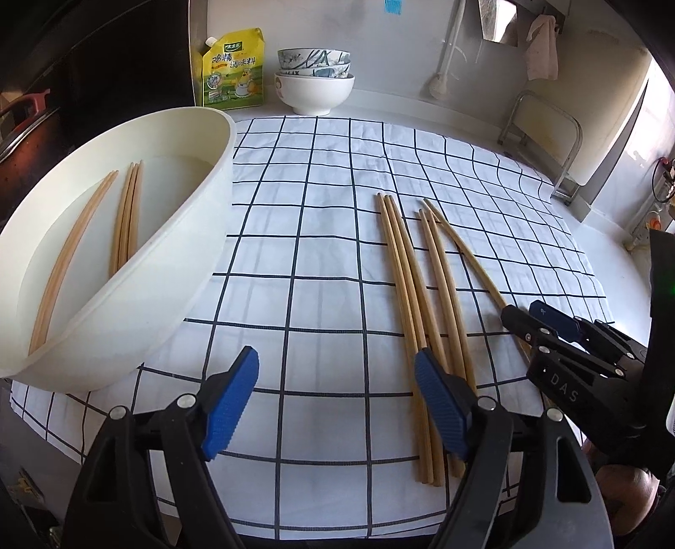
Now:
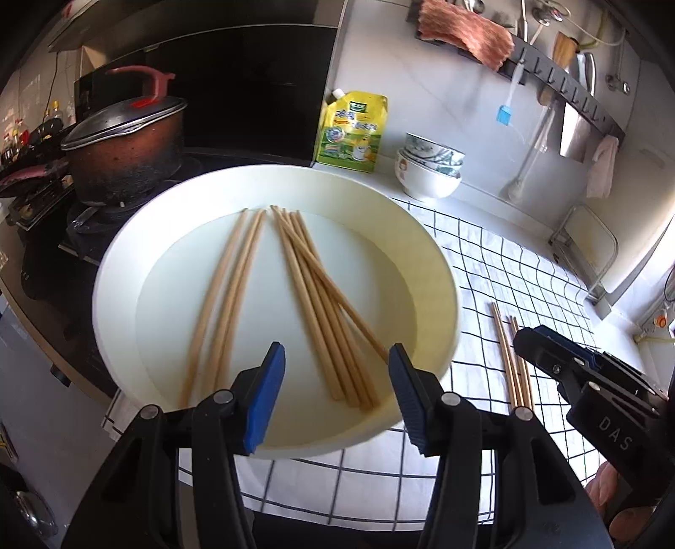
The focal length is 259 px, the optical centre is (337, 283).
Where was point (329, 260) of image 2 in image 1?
[151, 194]
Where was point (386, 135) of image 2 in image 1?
[266, 63]
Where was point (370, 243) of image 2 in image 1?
[204, 164]
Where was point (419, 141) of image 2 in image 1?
[286, 52]
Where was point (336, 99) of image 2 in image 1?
[209, 48]
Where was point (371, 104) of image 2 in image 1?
[246, 40]
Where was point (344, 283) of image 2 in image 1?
[156, 211]
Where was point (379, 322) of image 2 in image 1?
hidden
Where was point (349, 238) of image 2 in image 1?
[183, 166]
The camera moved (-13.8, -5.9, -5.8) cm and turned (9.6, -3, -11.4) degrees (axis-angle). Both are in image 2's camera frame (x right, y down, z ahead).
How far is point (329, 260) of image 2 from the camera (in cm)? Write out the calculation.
Same point in image 1: (151, 194)
Lens distortion: too large to triangulate
Estimated depth: about 26.4 cm
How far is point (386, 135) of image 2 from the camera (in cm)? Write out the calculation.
Same point in image 1: (266, 63)
Lens distortion: too large to triangulate
Estimated depth: about 48.5 cm
